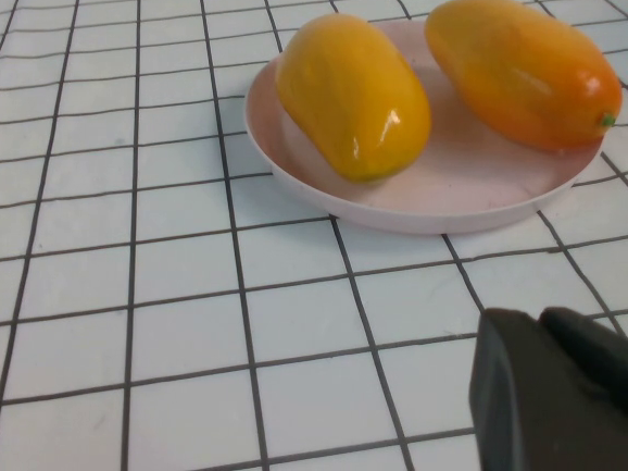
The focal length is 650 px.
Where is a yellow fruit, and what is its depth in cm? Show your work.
Pixel: (349, 89)
Edge pixels: (307, 135), (402, 57)
Size in the image = sqrt((402 - 307)^2 + (135 - 57)^2) = 123 px
Real size: about 6.0 cm
Depth = focal length * real size / size in the image = 650 * 6.0 / 123 = 31.7 cm
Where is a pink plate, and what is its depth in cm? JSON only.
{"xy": [474, 182], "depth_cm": 32.8}
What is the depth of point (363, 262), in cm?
29.5
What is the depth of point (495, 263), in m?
0.290
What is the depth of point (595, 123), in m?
0.305
